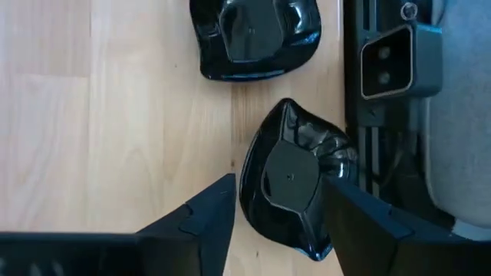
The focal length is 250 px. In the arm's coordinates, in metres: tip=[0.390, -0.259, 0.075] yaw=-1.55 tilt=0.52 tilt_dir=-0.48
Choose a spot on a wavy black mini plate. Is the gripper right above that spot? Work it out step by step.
Wavy black mini plate: pixel (258, 34)
Spot straight below the gripper: (249, 179)
Gap right in the image ≈ 0.003 m
Gap up in the image ≈ 0.084 m
Image right, in the arm's axes = (cos(yaw), sin(yaw)) = (cos(-1.55), sin(-1.55)) = (0.021, -1.000)
Image up, in the arm's axes = (-sin(yaw), cos(yaw)) = (1.000, 0.021)
Move = gap right × image right + gap up × image up = 0.003 × (0.021, -1.000) + 0.084 × (1.000, 0.021) = (0.084, -0.001) m
New position = tip + move = (0.390, -0.259) + (0.084, -0.001) = (0.474, -0.260) m
Length of the move = √(0.084² + (-0.001)²) = 0.084 m
Lined up (within 0.02 m)? 0.084 ≥ 0.02, so no
